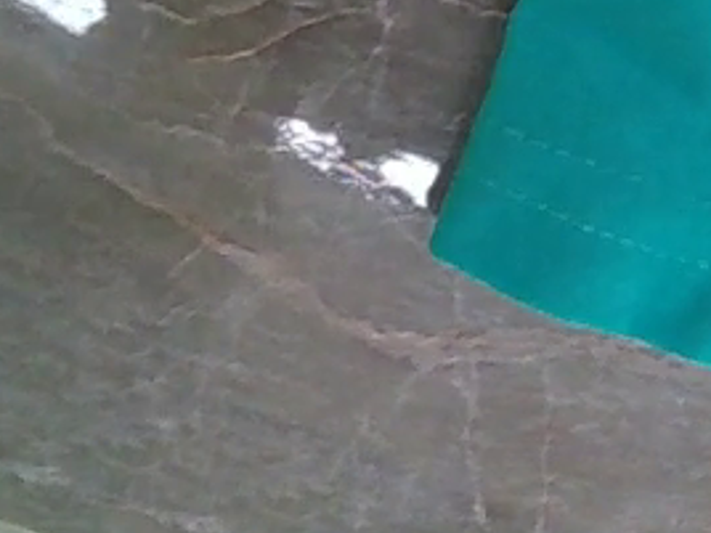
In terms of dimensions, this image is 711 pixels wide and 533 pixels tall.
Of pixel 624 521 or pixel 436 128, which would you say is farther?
pixel 624 521

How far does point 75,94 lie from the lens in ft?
0.378

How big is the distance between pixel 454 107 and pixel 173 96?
3.0 centimetres

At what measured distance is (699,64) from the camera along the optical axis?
105 millimetres

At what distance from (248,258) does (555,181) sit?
1.46 inches

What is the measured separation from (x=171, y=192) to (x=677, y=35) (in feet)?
0.192

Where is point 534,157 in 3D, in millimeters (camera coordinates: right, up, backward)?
(20, 12, -114)

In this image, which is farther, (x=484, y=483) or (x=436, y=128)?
(x=484, y=483)

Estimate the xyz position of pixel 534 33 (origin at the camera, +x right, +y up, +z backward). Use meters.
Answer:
(0.019, 0.024, -0.107)

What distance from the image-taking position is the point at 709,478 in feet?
0.458

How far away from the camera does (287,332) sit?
0.427ft

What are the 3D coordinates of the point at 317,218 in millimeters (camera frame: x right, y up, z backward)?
(-4, 6, -122)

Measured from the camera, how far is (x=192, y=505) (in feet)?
0.475

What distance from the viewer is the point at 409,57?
0.111m

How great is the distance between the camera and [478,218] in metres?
0.118

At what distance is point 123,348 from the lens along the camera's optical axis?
0.132 meters

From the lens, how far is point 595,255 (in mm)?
119

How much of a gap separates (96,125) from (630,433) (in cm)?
7.7

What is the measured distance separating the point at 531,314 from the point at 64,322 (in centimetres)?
5.6
